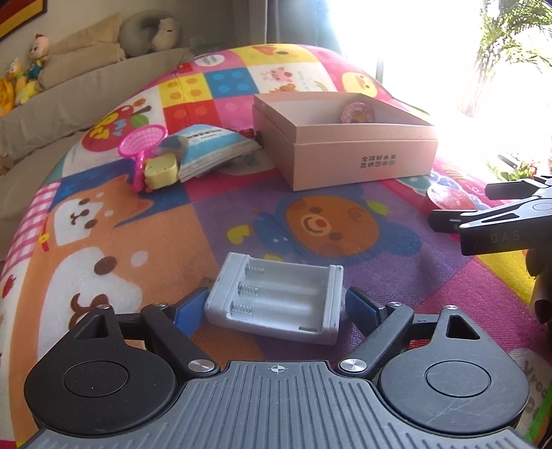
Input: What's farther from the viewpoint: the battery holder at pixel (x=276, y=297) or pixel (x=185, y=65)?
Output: pixel (x=185, y=65)
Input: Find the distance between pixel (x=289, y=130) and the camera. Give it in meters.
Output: 0.23
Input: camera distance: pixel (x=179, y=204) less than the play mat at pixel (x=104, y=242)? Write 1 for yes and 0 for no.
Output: 0
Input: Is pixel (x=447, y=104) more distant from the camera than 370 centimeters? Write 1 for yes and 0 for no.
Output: 0
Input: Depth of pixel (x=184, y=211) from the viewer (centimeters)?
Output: 23
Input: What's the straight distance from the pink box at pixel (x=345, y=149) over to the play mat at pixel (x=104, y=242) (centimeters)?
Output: 25
